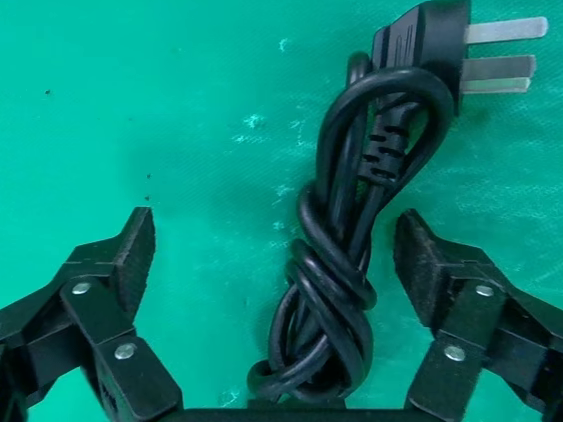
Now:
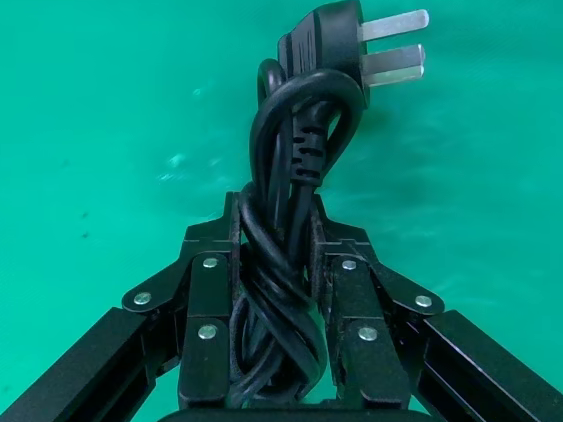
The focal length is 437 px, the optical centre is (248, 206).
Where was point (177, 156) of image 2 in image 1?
[253, 114]
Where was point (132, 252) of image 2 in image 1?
[198, 217]
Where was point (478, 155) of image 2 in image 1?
out of view
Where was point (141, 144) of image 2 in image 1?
[214, 100]
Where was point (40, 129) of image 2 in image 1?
[105, 79]
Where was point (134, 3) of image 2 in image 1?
out of view
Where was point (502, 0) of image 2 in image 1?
out of view
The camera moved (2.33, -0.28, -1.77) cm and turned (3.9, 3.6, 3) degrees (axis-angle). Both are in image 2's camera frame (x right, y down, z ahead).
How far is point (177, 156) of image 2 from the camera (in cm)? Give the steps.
Same point in image 1: (253, 114)
Lens distortion: small
With the camera's turn undone = (253, 114) rotated by (-3.9, -3.6, -3) degrees = (222, 145)
Disparity in x = 222 - 177 = 45 px
Pixels from centre = 222 - 248 = -26 px
Depth = (focal length * move right - pixels from centre * move ahead) / disparity = (437 * 2.33 - (-26) * (-1.77)) / 45 = (1018.21 - 46.02) / 45 = 972.19 / 45 = 21.6 cm
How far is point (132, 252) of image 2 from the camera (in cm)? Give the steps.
Same point in image 1: (198, 217)
Lens distortion: small
With the camera's turn undone = (198, 217) rotated by (-3.9, -3.6, -3) degrees = (171, 250)
Disparity in x = 171 - 132 = 39 px
Pixels from centre = 171 - 248 = -77 px
Depth = (focal length * move right - pixels from centre * move ahead) / disparity = (437 * 2.33 - (-77) * (-1.77)) / 39 = (1018.21 - 136.29) / 39 = 881.92 / 39 = 22.6 cm
